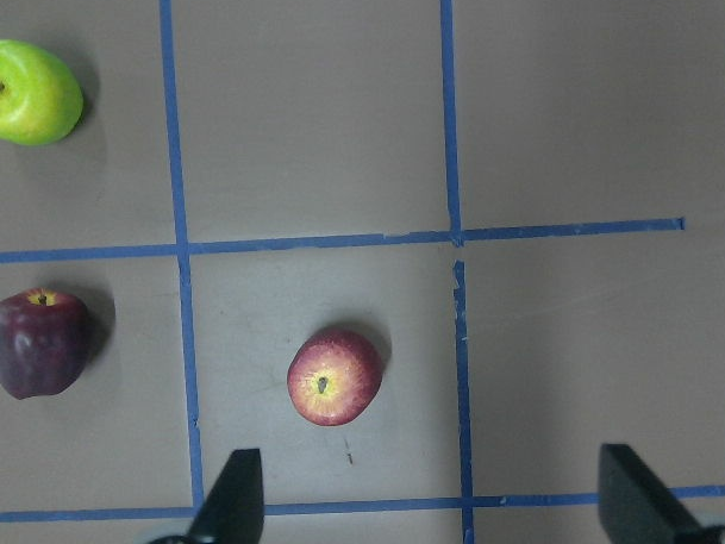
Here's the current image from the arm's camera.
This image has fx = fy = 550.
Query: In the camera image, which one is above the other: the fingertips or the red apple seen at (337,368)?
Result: The red apple seen at (337,368)
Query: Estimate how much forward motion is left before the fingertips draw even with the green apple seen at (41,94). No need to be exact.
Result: 29 centimeters
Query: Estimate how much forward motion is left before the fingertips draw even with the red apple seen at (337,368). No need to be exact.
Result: 26 centimeters
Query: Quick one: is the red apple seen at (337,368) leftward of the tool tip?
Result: Yes
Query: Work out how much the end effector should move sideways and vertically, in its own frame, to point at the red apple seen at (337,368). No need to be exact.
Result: Left: 5 centimeters, down: 6 centimeters
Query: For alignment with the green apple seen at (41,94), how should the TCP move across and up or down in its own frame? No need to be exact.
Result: Left: 28 centimeters, up: 16 centimeters
